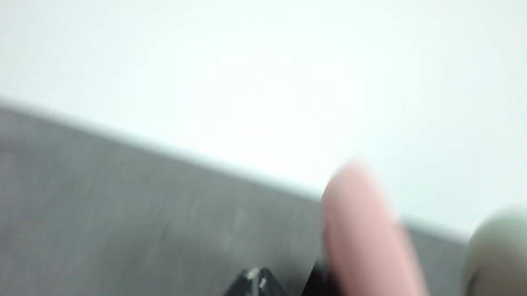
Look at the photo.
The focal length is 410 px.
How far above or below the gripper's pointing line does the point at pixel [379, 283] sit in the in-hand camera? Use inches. 2.5 inches down
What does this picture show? It is a blurry close view of a white area above a grey surface, with a pink rounded shape, a pale shape and some dark parts near the bottom right.
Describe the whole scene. The upper part of the view is a bright, plain white area, and below it is a grey surface, with a slanted edge running down from left to right between them. A blurry pink, rounded shape rises from the bottom right, with a pale rounded shape at the right edge. Some small dark parts are visible at the bottom, just left of the pink shape.
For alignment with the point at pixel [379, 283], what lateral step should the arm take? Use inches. 2.7 inches right
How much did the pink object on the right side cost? The photo doesn't show what the pink object cost, so I can't tell.
